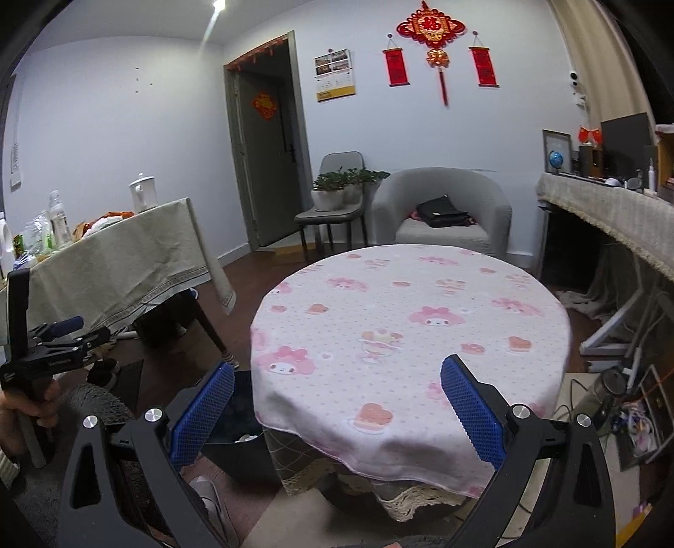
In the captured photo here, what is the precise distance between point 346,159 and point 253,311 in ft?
4.029

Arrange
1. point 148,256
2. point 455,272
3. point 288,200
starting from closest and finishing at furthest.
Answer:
point 455,272 < point 148,256 < point 288,200

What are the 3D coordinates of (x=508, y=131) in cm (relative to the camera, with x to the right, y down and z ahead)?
(112.0, -100.0, 119.0)

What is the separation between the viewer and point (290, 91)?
8.421ft

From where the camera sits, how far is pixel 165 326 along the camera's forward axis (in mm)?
1214

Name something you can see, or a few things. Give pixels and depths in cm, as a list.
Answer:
- round table (413, 321): 32.4 cm

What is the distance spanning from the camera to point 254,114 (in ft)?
7.245

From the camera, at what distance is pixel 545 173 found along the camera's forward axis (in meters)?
1.121

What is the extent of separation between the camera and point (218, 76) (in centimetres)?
173.8

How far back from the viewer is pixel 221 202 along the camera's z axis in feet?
7.211

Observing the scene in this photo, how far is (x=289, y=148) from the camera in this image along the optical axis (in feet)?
9.133

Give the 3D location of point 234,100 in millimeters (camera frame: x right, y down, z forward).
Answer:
(-1032, -1854, 1966)

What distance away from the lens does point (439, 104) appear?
131.8 cm

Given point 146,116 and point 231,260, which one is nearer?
point 146,116

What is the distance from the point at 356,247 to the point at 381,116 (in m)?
1.047

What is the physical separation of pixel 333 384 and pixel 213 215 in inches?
91.88

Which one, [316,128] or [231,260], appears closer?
[316,128]

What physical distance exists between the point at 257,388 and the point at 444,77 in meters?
1.941
